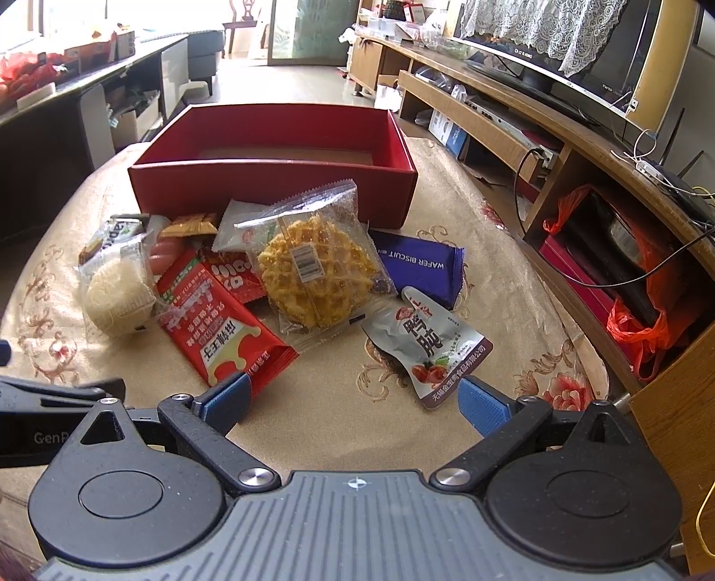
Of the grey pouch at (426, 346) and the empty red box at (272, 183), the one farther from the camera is the empty red box.
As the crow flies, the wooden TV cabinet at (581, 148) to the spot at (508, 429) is 22.2 inches.
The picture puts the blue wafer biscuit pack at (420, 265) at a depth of 11.3 inches.
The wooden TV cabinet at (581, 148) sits 16.5 inches from the camera.
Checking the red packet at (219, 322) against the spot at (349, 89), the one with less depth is the red packet at (219, 322).
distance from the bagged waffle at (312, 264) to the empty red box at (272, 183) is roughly 4.2 inches
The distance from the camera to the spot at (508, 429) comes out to 2.8 inches.
